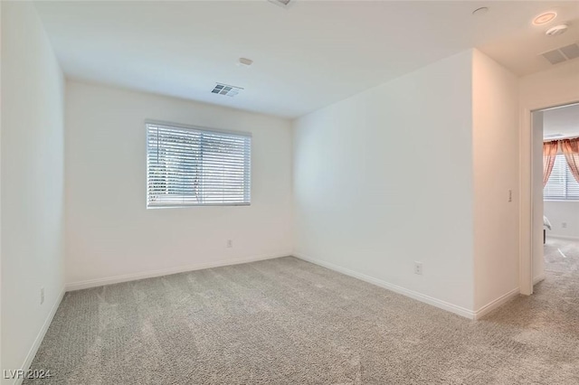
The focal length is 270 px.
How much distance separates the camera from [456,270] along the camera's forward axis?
2615 millimetres

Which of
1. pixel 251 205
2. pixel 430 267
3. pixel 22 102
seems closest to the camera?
pixel 22 102

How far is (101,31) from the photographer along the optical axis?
7.33 feet

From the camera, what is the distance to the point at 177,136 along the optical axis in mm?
3955

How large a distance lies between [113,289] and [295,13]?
3511 mm

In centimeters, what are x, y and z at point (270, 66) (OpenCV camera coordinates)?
(-21, -134, 287)

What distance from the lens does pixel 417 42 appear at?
2.38 metres

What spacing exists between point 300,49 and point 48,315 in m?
3.26

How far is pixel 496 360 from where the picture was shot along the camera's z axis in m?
1.88

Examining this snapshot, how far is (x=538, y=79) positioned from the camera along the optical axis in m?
2.93

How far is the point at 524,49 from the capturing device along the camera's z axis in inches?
97.4

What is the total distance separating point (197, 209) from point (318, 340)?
2.70 metres

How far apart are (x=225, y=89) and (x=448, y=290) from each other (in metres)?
3.45

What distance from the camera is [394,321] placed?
244cm

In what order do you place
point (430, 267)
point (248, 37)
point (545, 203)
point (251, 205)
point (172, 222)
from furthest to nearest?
point (545, 203) → point (251, 205) → point (172, 222) → point (430, 267) → point (248, 37)

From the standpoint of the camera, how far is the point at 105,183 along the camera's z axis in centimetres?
344

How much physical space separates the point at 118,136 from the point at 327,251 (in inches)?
131

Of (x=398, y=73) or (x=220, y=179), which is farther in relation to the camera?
(x=220, y=179)

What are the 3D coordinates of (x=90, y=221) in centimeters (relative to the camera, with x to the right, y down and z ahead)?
(-246, 36, 335)

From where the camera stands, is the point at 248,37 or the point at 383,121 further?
the point at 383,121

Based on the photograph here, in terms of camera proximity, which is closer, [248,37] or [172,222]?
[248,37]

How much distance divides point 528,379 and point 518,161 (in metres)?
2.33

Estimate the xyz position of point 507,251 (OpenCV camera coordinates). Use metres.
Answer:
(2.37, 0.64, 2.94)
